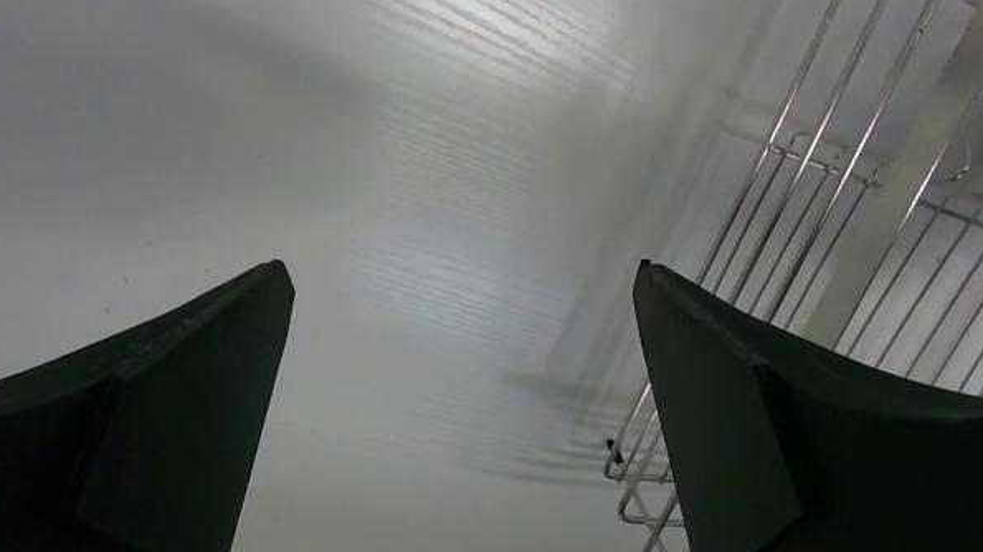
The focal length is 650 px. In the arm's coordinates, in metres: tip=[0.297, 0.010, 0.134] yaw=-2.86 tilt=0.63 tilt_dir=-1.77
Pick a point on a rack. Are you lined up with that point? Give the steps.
Rack: at (902, 199)
Where the gripper would land, going straight down: (370, 149)
Error right in the picture ≈ 0.161 m
Error up in the picture ≈ -0.006 m
Picture right, in the arm's axes = (cos(yaw), sin(yaw)) = (cos(-2.86), sin(-2.86)) = (-0.961, -0.278)
Picture up, in the arm's axes = (-sin(yaw), cos(yaw)) = (0.278, -0.961)
Move = error right × picture right + error up × picture up = 0.161 × (-0.961, -0.278) + (-0.006) × (0.278, -0.961) = (-0.156, -0.039) m
New position = tip + move = (0.297, 0.010) + (-0.156, -0.039) = (0.141, -0.029) m
Length of the move = √((-0.156)² + (-0.039)²) = 0.161 m
Lined up (within 0.02 m)? 0.161 ≥ 0.02, so no
